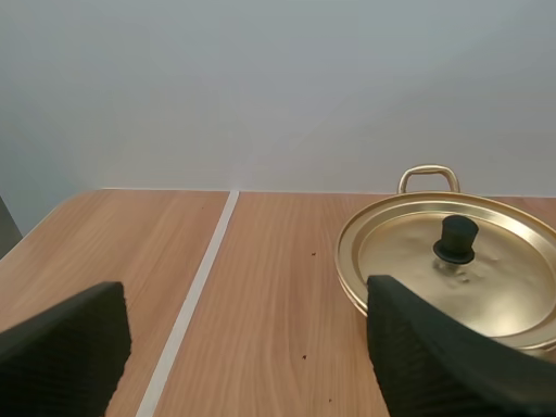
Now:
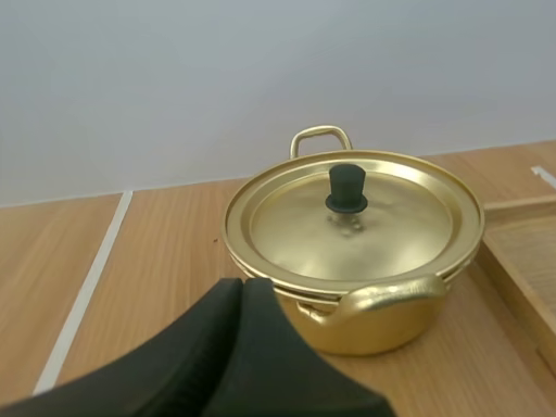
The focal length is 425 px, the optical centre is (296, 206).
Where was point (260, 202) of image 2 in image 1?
[368, 234]
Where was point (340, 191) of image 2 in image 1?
[450, 241]
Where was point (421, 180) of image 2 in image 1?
[531, 239]
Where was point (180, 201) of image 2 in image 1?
[282, 208]
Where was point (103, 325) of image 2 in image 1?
[212, 317]
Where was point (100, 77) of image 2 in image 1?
[230, 88]
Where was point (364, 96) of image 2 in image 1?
[475, 132]
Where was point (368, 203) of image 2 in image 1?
[475, 256]
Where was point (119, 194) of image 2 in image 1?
[227, 193]
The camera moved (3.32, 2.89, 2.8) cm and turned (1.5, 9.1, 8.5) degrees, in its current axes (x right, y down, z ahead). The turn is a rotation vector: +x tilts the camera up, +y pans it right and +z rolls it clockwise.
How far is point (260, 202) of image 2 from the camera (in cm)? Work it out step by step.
In image 1: (368, 234)
Lens distortion: small
Without the rotation = (368, 234) rotated by (-1.5, -9.1, -8.5) degrees = (304, 239)
Disparity in x = 304 − 260 = 44 px
Pixels from centre = 304 − 296 = 8 px
Depth = (focal length × move right − pixels from centre × move ahead) ÷ disparity = (425 × 3.32 − 8 × 2.8) ÷ 44 = (1411 − 22.4) ÷ 44 = 1388.6 ÷ 44 = 31.6 cm
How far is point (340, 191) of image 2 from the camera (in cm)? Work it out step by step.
In image 1: (450, 241)
Lens distortion: small
Without the rotation = (450, 241) rotated by (-1.5, -9.1, -8.5) degrees = (382, 233)
Disparity in x = 382 − 340 = 42 px
Pixels from centre = 382 − 296 = 86 px
Depth = (focal length × move right − pixels from centre × move ahead) ÷ disparity = (425 × 3.32 − 86 × 2.8) ÷ 42 = (1411 − 240.8) ÷ 42 = 1170.2 ÷ 42 = 27.9 cm
